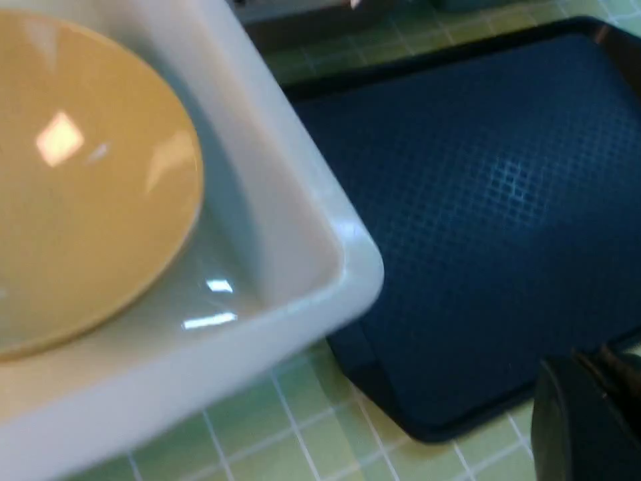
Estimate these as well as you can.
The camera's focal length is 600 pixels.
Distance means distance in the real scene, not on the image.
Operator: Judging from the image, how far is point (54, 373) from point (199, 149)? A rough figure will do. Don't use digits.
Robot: sixteen centimetres
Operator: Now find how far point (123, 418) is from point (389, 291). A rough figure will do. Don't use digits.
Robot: twenty-four centimetres
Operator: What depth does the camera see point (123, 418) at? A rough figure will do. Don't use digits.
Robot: twenty-five centimetres
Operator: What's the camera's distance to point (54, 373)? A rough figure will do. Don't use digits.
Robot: thirty-eight centimetres
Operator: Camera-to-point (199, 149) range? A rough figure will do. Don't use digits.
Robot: thirty-six centimetres
